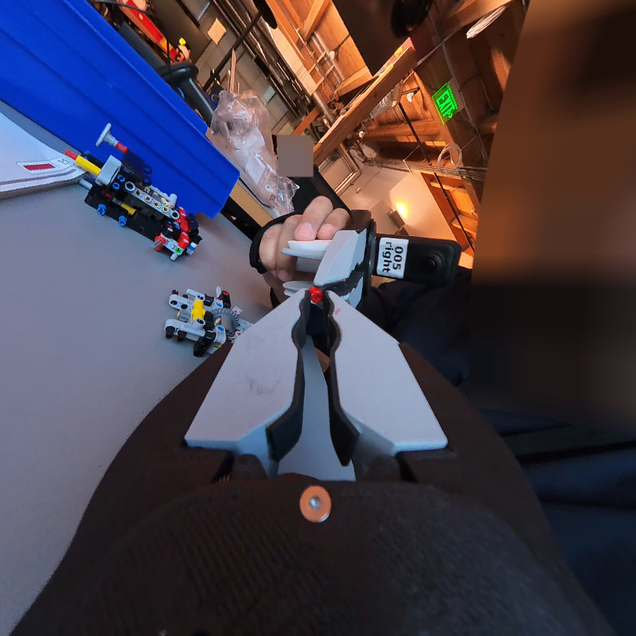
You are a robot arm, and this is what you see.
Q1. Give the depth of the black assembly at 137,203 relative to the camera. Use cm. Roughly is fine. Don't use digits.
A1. Twenty-six centimetres

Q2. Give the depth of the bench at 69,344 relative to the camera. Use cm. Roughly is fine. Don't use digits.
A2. Fourteen centimetres

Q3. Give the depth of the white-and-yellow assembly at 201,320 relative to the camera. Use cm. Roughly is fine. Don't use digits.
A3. Twenty centimetres

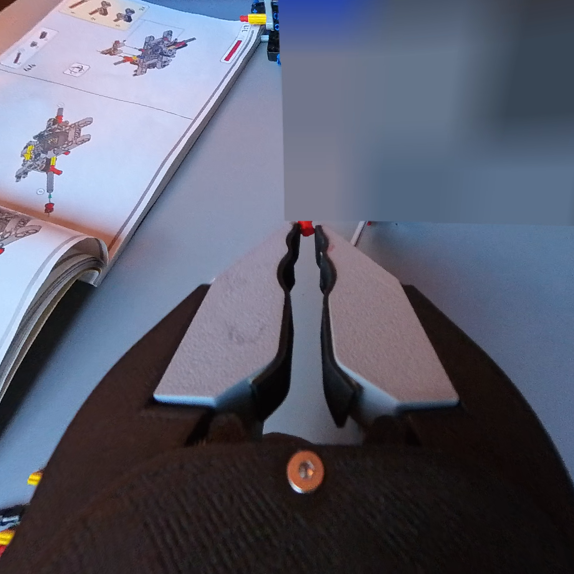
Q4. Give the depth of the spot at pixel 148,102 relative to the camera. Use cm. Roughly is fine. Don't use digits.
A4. Twenty-four centimetres

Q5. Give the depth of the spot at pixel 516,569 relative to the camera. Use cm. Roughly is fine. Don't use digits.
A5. Four centimetres

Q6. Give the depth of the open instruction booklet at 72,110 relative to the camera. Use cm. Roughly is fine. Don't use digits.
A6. Twenty-four centimetres

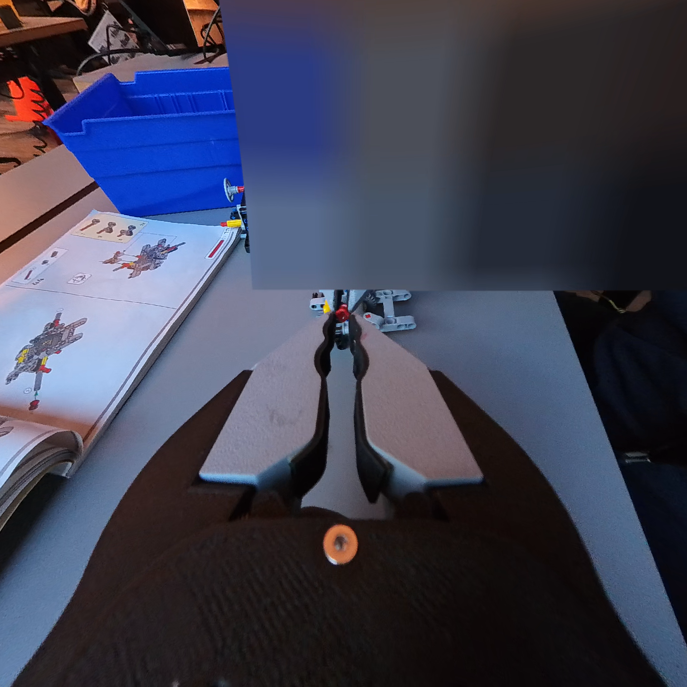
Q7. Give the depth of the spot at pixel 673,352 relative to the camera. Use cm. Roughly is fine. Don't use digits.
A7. Twenty-one centimetres

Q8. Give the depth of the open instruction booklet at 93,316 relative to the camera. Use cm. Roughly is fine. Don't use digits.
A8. Twenty-five centimetres

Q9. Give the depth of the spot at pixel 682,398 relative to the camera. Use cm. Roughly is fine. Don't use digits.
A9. Nineteen centimetres

